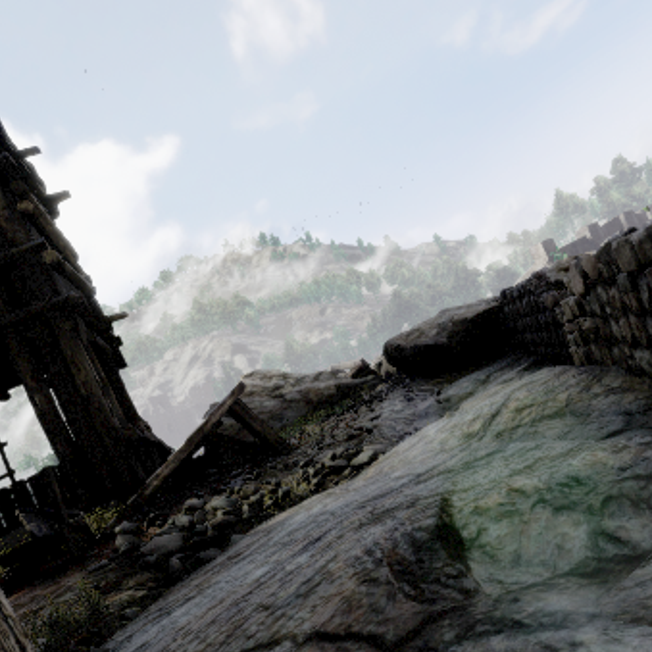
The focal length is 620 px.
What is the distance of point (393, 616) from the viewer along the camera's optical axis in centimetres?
144

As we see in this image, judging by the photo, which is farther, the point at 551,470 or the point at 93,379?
the point at 93,379

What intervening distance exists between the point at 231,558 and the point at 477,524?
2010 millimetres

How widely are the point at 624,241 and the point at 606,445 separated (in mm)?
795

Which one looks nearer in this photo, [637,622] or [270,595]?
[637,622]

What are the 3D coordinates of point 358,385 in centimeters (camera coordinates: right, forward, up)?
(65, 1158, -119)

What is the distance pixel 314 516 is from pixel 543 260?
44.9 meters

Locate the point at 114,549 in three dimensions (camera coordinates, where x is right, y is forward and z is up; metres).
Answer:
(-1.55, 4.46, -1.67)

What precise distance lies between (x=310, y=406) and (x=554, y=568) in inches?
358

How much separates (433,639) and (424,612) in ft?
0.39

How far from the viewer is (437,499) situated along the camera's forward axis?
228 cm

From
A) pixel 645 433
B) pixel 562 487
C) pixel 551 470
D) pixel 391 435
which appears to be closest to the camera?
pixel 562 487

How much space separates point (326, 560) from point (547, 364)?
394 centimetres

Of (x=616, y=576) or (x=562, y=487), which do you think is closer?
(x=616, y=576)

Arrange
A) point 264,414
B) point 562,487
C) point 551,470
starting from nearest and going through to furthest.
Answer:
point 562,487
point 551,470
point 264,414

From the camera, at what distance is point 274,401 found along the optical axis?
1093 centimetres

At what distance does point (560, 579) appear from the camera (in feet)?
4.86

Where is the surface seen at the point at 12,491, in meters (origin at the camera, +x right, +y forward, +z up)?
(-5.78, 11.36, -3.13)

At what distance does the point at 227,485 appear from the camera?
18.9ft

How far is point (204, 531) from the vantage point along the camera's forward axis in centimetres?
412

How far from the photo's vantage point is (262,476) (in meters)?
5.76

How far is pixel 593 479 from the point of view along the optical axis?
187 centimetres

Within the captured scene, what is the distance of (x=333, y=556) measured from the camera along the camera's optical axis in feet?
6.79
